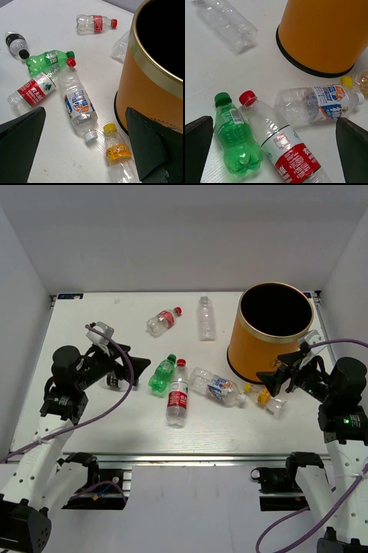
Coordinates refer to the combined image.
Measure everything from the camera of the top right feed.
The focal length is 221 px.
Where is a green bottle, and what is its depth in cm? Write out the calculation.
Pixel: (236, 142)
Opposite edges: (217, 139), (250, 127)
Size in pixels = sqrt((250 - 217)^2 + (139 - 127)^2) = 35 px
Actual size: about 5.6 cm
Depth = focal length * actual size / size in pixels = 221 * 5.6 / 35 = 35.4 cm
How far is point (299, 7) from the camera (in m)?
0.45
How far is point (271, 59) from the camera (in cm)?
53.6
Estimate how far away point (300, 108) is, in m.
0.42
